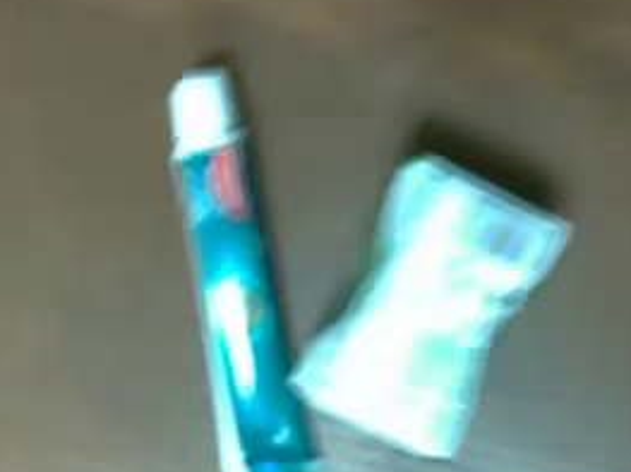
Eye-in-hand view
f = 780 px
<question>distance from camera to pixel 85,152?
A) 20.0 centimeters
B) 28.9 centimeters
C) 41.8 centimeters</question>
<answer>B)</answer>
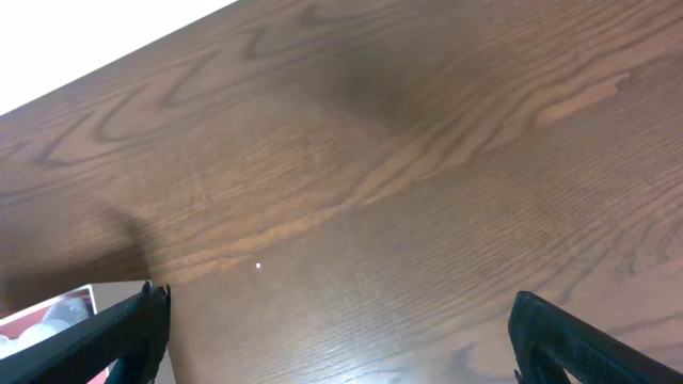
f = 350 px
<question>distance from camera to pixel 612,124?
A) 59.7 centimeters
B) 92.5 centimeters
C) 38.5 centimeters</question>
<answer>C)</answer>
